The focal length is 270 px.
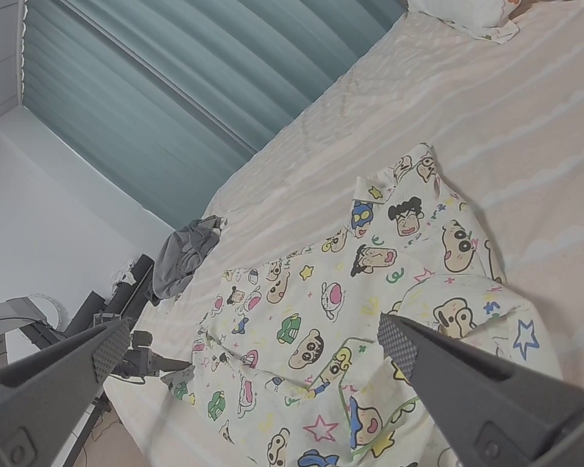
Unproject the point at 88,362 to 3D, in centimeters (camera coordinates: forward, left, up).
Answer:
(5.9, 5.5, -3.9)

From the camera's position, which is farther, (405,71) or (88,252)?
(88,252)

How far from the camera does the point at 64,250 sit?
7.057 feet

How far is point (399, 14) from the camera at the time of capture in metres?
1.06

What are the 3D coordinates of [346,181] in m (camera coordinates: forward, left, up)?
(0.511, -0.108, 0.098)

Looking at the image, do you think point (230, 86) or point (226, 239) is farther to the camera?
point (230, 86)

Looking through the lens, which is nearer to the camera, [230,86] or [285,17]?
[285,17]

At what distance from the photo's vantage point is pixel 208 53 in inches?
53.36

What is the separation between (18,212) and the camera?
6.072ft

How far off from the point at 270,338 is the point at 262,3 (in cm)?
155.2

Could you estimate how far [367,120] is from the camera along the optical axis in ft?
1.91

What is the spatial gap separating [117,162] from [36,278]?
58.53 inches

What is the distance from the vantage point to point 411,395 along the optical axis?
7.63 inches

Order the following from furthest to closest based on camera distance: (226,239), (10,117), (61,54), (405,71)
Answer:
(10,117)
(61,54)
(226,239)
(405,71)

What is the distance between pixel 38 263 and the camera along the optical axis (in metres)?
1.96

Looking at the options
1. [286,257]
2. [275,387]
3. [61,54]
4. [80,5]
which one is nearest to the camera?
[275,387]

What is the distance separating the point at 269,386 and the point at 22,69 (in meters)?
3.50

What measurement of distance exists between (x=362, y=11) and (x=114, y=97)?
1925 mm

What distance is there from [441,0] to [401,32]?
0.981ft

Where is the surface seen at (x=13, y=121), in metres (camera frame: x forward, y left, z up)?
(1.798, 3.093, 1.152)

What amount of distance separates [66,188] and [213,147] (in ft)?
5.92

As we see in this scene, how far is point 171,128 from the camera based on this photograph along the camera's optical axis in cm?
182.2

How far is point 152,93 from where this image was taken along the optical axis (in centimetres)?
160.2
